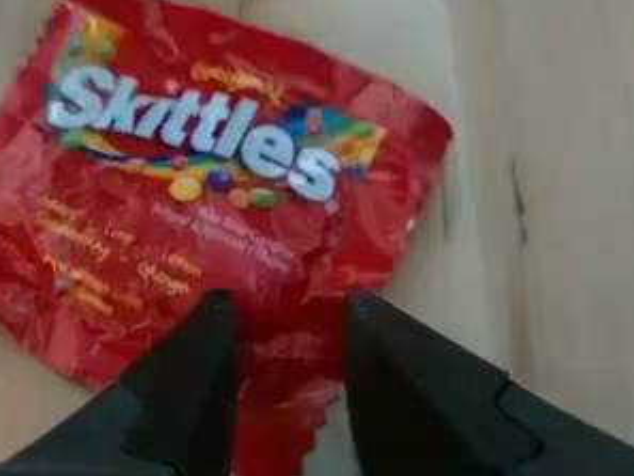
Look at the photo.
<question>Who's closer to the camera, the spot at pixel <212, 39> or the spot at pixel <274, 378>?</question>
<answer>spot at pixel <274, 378></answer>
<question>Range to the spot at pixel <556, 344> in centimeters? Roughly is fine. Number only.</question>
<answer>11</answer>
<question>How far is the spot at pixel <304, 261> from where the picture was taken in centimeters? Roughly is fine. Number only.</question>
<answer>11</answer>
<question>Check whether the distance from the camera to the spot at pixel <252, 201> exceeds 9.1 centimeters.</question>
<answer>yes</answer>
<question>What is the true 3D distance from the spot at pixel <581, 393> to the spot at pixel <274, 378> in centimeters? Roughly is fine. Number only.</question>
<answer>4</answer>
